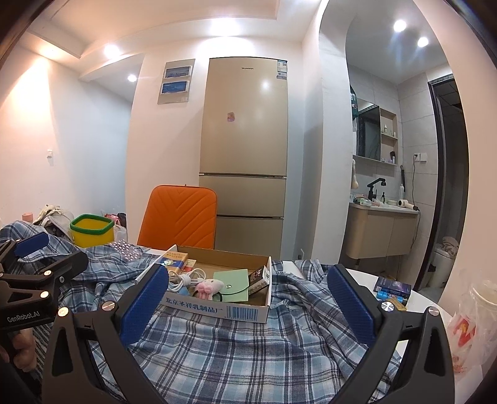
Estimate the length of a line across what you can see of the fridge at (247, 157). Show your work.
Actual size ≈ 51.1 cm
Endpoints: (200, 155), (286, 159)
Size in pixels = sqrt((286 - 200)^2 + (159 - 155)^2) = 86 px
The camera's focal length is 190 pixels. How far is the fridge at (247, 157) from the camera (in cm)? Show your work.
Distance from the camera = focal length * actual size / size in pixels = 190 * 51.1 / 86 = 112.9 cm
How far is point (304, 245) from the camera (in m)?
1.440
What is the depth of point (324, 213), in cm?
121.1
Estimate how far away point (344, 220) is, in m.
1.219
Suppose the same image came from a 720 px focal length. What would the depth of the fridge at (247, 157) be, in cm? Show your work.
Distance from the camera = focal length * actual size / size in pixels = 720 * 51.1 / 86 = 427.8 cm
